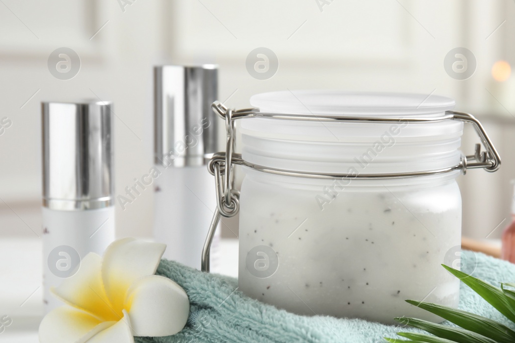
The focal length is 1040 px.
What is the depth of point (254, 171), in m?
0.448
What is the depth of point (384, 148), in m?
0.424
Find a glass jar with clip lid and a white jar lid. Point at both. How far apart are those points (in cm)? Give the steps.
Glass jar with clip lid: pixel (347, 200), depth ~ 42.0 cm
White jar lid: pixel (350, 136), depth ~ 42.2 cm
Gap across the image ~ 2.6 cm
Depth gap = 42.2 - 42.0 = 0.2 cm
Total distance = sqrt(gap across the image**2 + depth gap**2) = sqrt(2.6**2 + 0.2**2) = 2.6 cm
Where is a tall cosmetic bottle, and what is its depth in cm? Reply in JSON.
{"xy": [76, 188], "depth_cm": 47.4}
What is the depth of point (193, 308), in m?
0.429
